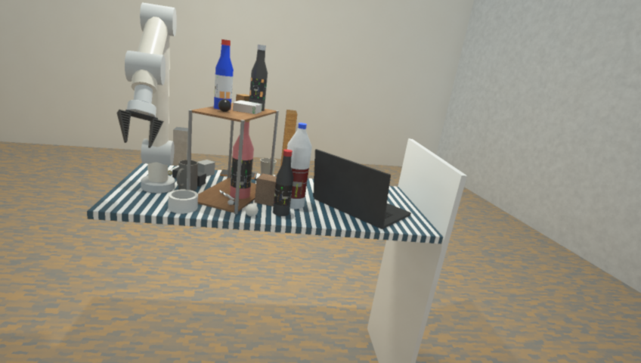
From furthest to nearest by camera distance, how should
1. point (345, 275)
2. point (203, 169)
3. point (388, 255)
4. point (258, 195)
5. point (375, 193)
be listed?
1. point (345, 275)
2. point (388, 255)
3. point (203, 169)
4. point (258, 195)
5. point (375, 193)

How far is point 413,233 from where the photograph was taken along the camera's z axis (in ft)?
4.401

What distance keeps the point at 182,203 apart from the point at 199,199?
4.74 inches

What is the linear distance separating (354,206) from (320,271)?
4.358 ft

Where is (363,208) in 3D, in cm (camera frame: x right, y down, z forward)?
(15.7, 9.7, 135.9)

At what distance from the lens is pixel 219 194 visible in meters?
1.410

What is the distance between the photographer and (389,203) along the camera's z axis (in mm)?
1599

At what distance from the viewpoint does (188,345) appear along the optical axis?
5.955 ft

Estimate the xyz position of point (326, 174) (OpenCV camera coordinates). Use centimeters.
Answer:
(2.4, -2.7, 143.2)

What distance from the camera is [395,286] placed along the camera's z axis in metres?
1.751

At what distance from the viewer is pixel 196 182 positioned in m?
1.433

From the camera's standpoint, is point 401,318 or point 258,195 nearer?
point 258,195

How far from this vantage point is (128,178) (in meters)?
1.460

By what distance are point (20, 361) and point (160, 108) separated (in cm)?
129.0

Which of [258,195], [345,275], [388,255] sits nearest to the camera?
[258,195]

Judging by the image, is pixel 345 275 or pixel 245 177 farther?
pixel 345 275

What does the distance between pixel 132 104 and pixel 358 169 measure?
2.400 ft

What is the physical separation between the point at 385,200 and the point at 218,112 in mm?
635

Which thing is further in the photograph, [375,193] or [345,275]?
[345,275]

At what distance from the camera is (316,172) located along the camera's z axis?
146.7 cm

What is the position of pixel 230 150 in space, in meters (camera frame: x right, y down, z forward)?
(-0.373, -0.126, 1.558)

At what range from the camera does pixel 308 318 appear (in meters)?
2.125

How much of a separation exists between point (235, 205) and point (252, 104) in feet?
1.172
